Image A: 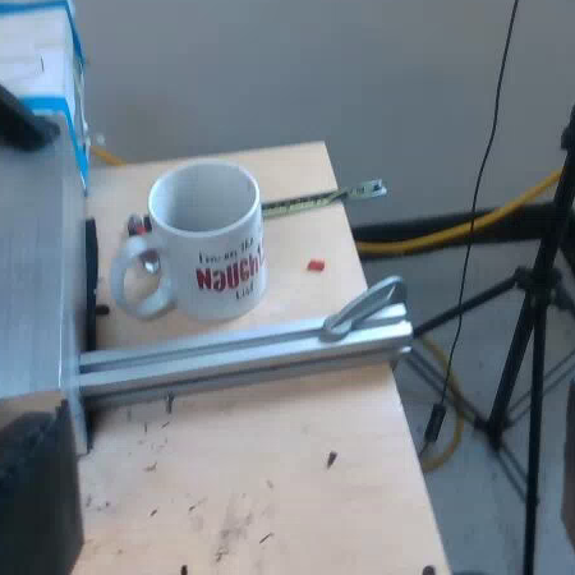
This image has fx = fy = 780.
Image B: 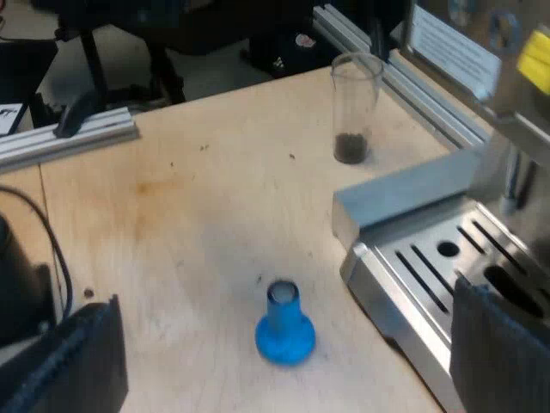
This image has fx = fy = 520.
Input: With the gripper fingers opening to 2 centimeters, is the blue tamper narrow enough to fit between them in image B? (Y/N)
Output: N.
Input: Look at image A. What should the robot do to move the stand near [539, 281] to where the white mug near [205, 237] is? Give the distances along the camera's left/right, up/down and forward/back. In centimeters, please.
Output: 37.7 centimeters to the left / 3.1 centimeters up / 50.4 centimeters back.
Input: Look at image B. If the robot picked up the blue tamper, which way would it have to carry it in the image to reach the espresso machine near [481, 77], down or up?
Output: Up.
